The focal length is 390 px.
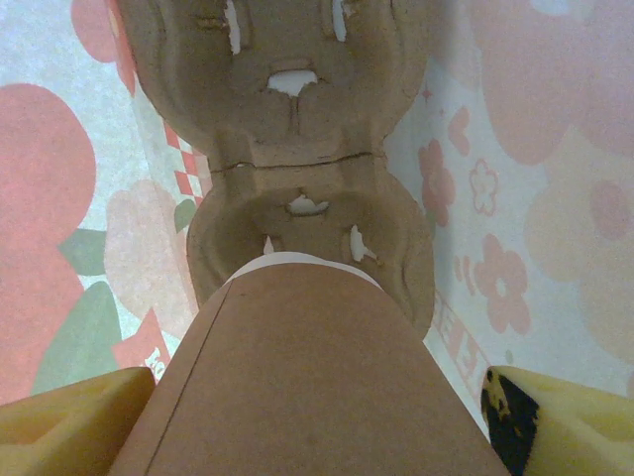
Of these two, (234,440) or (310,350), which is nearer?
(234,440)

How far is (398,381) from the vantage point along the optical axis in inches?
3.10

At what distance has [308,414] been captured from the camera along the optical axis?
6.7 centimetres

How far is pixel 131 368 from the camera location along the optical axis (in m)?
0.087

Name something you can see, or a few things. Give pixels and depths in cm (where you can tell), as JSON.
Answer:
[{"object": "takeout coffee", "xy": [307, 366], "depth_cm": 7.9}, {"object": "pulp cup carrier", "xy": [287, 119]}]

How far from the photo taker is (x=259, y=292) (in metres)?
0.105

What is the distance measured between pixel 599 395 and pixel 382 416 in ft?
0.138

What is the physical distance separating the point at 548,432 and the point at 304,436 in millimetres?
43

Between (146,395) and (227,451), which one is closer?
(227,451)

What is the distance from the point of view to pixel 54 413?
7.0 centimetres

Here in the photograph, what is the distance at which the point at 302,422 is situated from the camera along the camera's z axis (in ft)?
0.214

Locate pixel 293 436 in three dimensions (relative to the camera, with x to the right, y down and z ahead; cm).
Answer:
(-0.3, 3.2, 6.3)

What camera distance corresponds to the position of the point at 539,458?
71mm

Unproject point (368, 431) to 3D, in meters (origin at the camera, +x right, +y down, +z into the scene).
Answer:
(0.009, 0.032, 0.065)

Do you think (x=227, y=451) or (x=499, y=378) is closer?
(x=227, y=451)

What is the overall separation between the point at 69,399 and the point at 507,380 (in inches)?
3.44

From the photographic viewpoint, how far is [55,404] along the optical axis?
0.072m
